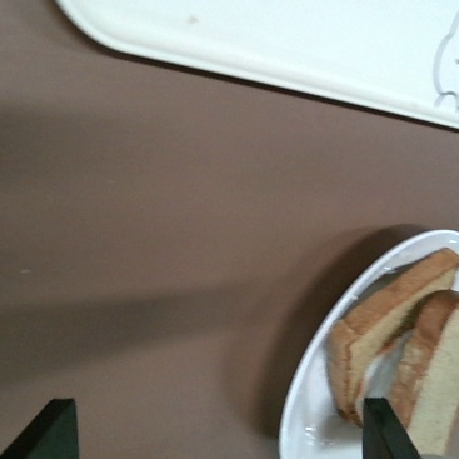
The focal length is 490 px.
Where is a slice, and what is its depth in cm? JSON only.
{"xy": [379, 319], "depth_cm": 31.1}
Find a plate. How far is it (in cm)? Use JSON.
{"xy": [318, 444], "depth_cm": 35.7}
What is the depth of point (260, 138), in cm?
25.3
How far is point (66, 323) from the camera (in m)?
0.222
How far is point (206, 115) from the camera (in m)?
0.230
